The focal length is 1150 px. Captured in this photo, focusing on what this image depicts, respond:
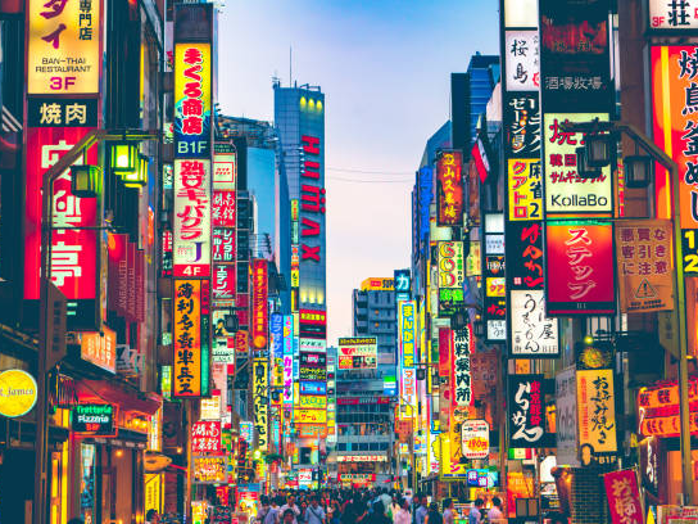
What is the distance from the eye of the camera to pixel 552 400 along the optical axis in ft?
133

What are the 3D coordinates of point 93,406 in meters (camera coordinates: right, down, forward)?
(-5.54, 3.12, 25.01)

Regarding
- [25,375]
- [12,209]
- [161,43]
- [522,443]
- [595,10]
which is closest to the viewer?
[25,375]

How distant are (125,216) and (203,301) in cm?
1392

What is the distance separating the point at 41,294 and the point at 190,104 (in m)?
21.3

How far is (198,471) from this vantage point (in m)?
44.4

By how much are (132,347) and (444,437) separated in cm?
2789

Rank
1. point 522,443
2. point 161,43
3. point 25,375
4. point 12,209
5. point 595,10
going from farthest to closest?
point 161,43, point 522,443, point 595,10, point 12,209, point 25,375

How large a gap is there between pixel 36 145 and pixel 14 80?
1626mm

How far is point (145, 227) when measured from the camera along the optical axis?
123 feet

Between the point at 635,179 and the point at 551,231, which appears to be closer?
the point at 635,179

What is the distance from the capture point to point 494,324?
39905 millimetres

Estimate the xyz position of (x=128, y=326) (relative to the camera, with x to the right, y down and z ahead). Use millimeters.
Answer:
(-6597, 1943, 34654)

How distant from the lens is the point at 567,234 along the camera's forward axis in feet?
81.5

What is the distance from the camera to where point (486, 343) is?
129ft

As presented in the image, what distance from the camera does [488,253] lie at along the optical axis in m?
40.8

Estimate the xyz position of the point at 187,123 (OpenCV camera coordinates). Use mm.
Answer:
(-5456, -4674, 39139)

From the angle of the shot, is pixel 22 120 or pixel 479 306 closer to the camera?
pixel 22 120

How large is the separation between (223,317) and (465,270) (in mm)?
12923

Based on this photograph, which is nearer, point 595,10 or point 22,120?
point 22,120

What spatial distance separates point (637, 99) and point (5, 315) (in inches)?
611

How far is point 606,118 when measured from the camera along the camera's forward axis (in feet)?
89.0

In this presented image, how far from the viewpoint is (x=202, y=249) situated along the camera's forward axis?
38.9 meters
